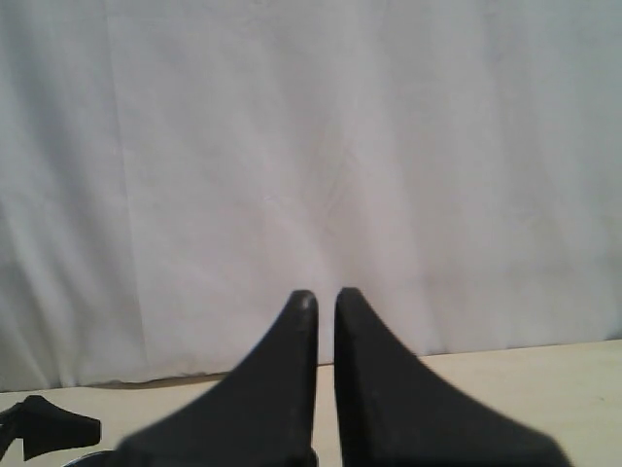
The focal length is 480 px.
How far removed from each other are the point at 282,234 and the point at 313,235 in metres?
0.05

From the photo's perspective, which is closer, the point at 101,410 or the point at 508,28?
the point at 508,28

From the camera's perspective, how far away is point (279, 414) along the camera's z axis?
62mm

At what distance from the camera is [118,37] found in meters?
0.69

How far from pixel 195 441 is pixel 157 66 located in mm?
706

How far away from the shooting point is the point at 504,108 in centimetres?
64.3

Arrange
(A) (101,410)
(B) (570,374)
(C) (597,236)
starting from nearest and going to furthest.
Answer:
(B) (570,374)
(C) (597,236)
(A) (101,410)

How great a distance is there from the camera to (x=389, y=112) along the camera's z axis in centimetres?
65.6

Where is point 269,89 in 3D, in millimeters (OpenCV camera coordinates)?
(-57, -175, 670)

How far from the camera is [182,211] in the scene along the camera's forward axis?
712mm

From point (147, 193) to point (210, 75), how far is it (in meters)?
0.20

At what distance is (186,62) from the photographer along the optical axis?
68.1cm

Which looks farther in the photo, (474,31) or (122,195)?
(122,195)

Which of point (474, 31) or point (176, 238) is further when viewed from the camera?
point (176, 238)

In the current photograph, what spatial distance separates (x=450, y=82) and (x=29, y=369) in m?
0.81

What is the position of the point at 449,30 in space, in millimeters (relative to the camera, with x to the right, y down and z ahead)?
(182, -241, 634)

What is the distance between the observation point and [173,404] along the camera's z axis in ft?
2.26

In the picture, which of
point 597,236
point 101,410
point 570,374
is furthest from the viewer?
point 101,410

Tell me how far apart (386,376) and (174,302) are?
695 millimetres

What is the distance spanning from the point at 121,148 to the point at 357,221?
1.187 ft

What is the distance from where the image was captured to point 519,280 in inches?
26.86

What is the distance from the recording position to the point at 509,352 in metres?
0.69

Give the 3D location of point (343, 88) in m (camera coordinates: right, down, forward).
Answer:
(0.045, -0.173, 0.657)
